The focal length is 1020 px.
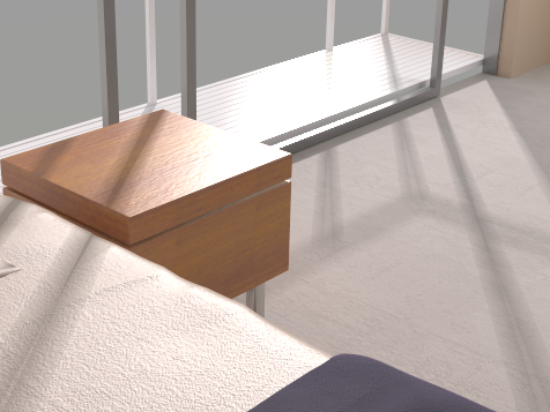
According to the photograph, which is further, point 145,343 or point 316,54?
point 316,54

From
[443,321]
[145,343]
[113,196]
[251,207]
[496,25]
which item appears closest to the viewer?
[145,343]

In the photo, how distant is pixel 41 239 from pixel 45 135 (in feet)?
6.89

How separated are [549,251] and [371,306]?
2.63ft

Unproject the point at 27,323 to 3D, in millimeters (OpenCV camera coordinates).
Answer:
(-505, 240, 2084)

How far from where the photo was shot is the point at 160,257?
2697 mm

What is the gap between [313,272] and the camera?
11.6 ft

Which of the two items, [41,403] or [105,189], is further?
[105,189]

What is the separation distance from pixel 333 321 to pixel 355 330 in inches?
3.3

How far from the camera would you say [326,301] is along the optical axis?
3342 mm

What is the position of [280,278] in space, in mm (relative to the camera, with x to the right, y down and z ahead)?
(17, 246, 3477)

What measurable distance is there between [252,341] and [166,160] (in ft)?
3.25

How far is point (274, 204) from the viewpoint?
3.00m

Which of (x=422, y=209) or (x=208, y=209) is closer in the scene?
(x=208, y=209)

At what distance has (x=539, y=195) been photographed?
13.7 feet

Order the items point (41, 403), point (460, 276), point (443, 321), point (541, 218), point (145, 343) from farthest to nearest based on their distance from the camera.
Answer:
point (541, 218), point (460, 276), point (443, 321), point (145, 343), point (41, 403)

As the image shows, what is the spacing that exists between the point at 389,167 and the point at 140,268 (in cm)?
226

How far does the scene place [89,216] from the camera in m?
2.68

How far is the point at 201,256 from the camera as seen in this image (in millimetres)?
2823

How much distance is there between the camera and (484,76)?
5.65m

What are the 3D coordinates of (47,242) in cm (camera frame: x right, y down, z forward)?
(-54, 9, 241)

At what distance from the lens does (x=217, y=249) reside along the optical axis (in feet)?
9.40

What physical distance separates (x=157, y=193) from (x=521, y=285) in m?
1.41
